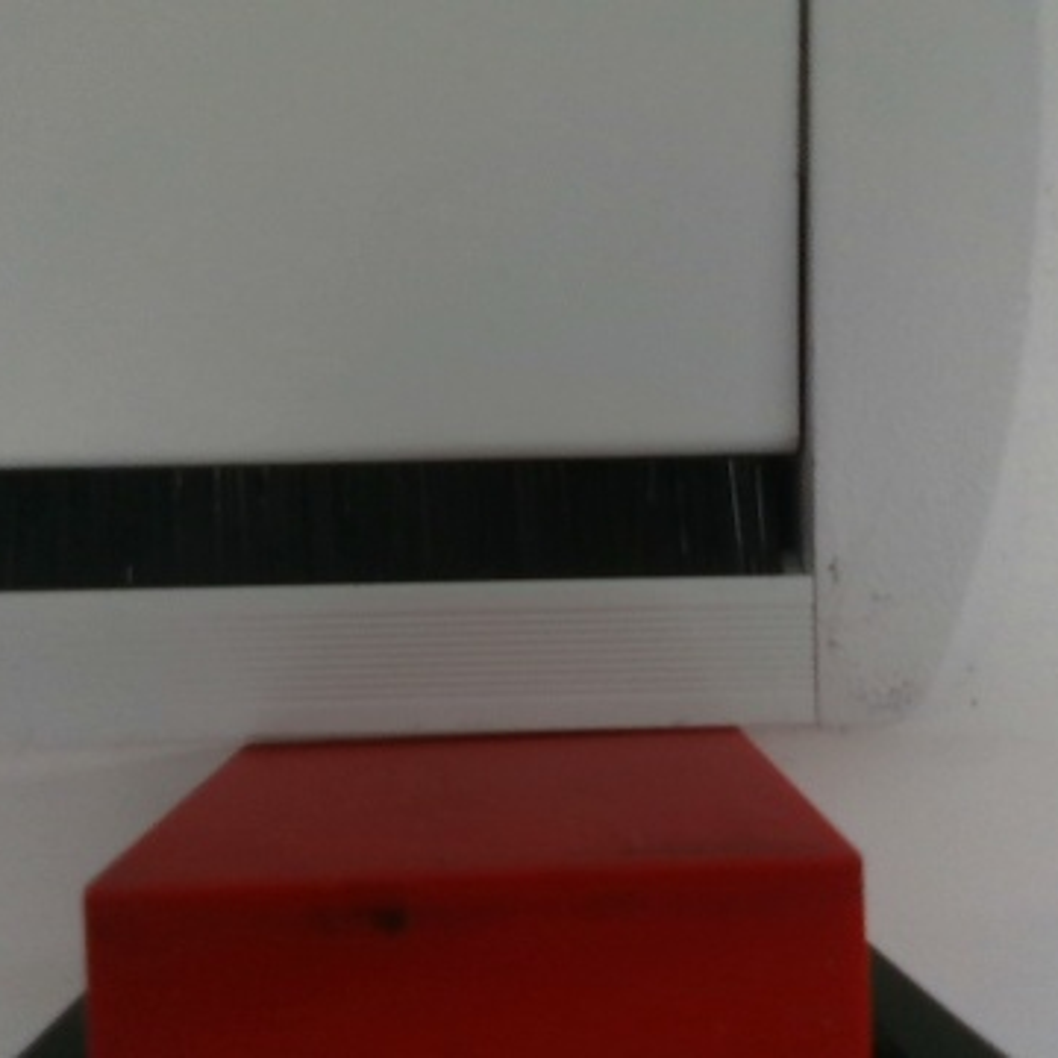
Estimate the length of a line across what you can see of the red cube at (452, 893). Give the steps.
Actual size ≈ 5.9 cm
Edges: (86, 893), (862, 893)
Apparent size = 862 - 86 = 776 px
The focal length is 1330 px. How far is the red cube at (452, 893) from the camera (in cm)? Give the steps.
Distance = focal length × actual size / apparent size = 1330 × 5.9 / 776 = 10.1 cm
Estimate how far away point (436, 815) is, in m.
0.119
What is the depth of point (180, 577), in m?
0.158
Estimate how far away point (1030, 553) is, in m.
0.152
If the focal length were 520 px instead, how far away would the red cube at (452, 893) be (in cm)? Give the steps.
Distance = focal length × actual size / apparent size = 520 × 5.9 / 776 = 4.0 cm
